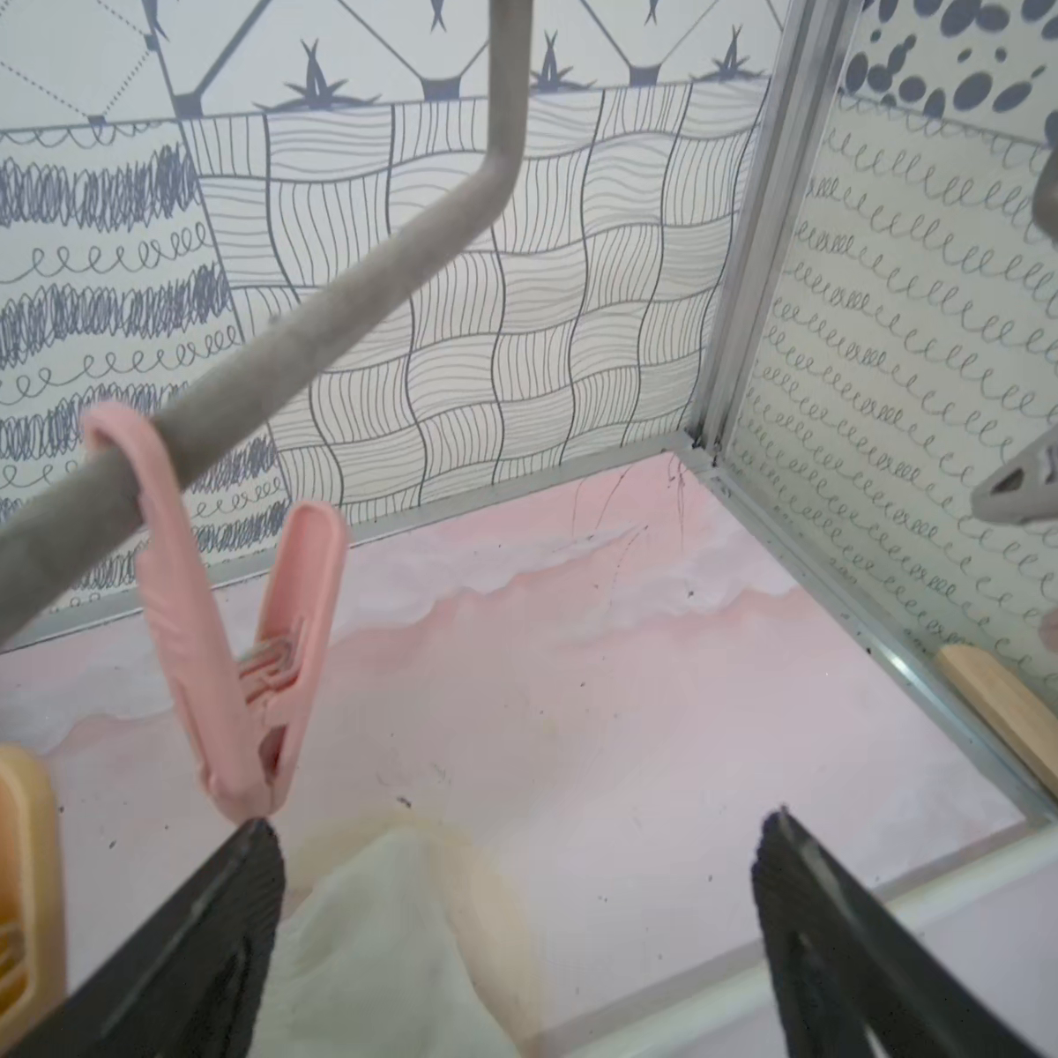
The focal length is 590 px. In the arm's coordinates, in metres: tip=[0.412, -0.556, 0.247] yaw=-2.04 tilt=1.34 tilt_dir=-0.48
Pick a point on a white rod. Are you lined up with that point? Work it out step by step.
White rod: at (690, 1019)
Where the gripper would land, going straight down: below the image
Gap right in the image ~ 0.083 m
Gap up in the image ~ 0.026 m
Image right, in the arm's axes = (cos(yaw), sin(yaw)) = (cos(-2.04), sin(-2.04)) = (-0.452, -0.892)
Image up, in the arm's axes = (-sin(yaw), cos(yaw)) = (0.892, -0.452)
Move = gap right * image right + gap up * image up = 0.083 * (-0.452, -0.892) + 0.026 * (0.892, -0.452) = (-0.014, -0.086) m
New position = tip + move = (0.412, -0.556) + (-0.014, -0.086) = (0.398, -0.642) m
Distance to move = sqrt((-0.014)**2 + (-0.086)**2) = 0.087 m
Lined up (within 0.02 m)? 0.087 >= 0.02, so no
